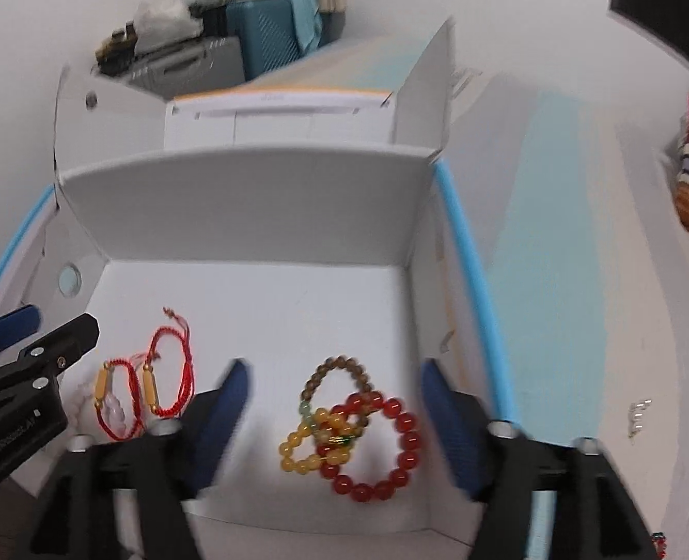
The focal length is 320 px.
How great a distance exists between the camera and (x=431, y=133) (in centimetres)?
22.4

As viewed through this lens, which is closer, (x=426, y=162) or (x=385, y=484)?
(x=385, y=484)

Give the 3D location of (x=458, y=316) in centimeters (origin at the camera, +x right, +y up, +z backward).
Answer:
(5.8, -1.9, -15.4)

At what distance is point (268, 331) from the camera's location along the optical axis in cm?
24.8

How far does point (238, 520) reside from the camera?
0.16m

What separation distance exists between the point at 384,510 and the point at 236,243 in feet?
0.80

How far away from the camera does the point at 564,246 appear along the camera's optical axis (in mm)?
337

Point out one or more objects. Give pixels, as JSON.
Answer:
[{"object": "red bead bracelet", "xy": [382, 453]}, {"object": "yellow bead bracelet", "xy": [310, 448]}, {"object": "brown bead bracelet", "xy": [338, 381]}]

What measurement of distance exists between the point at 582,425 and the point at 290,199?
0.31 m

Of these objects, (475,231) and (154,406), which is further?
(475,231)

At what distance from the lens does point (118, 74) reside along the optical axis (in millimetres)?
514

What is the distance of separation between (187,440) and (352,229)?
212mm

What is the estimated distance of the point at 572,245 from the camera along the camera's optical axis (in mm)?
341

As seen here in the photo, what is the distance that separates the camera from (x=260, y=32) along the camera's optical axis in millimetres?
733

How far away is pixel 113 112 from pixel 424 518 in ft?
1.62

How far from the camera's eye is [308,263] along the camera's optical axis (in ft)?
0.95

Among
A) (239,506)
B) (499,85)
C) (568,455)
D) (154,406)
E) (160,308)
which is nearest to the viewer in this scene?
(568,455)

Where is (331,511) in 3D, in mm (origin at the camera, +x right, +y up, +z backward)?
(-8, -150, -167)
